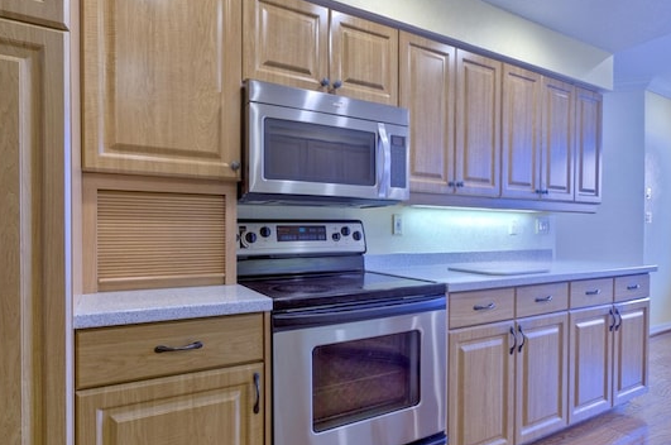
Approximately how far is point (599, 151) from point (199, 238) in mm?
2839

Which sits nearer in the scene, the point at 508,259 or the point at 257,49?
the point at 257,49

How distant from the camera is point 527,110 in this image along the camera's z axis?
2.49 m

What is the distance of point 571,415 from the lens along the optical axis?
2160mm

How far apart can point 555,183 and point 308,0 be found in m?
1.93

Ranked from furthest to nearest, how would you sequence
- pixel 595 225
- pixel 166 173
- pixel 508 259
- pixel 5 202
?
pixel 595 225, pixel 508 259, pixel 166 173, pixel 5 202

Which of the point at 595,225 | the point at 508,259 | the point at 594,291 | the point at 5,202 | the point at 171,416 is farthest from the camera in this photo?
the point at 595,225

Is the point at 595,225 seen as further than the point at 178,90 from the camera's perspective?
Yes

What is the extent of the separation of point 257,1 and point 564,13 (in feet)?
5.94

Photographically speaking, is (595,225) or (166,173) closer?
(166,173)

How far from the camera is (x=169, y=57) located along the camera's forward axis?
141 centimetres

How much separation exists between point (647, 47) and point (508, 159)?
6.33 feet

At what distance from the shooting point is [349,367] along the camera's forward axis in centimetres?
144

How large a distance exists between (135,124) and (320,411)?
3.94 ft

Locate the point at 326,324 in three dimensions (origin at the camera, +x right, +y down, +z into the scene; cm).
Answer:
(-3, 35, 135)

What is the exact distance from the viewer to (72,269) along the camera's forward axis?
1.05 meters

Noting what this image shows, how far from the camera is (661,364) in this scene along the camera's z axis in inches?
136

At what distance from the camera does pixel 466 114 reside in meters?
2.21

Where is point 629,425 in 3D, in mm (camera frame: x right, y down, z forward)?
(1720, 1195, 2386)

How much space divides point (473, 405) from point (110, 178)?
175cm

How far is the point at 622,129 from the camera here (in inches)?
156

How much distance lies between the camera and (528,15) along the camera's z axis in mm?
2408

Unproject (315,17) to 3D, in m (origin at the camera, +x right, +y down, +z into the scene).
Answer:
(-0.09, -0.87, 1.72)
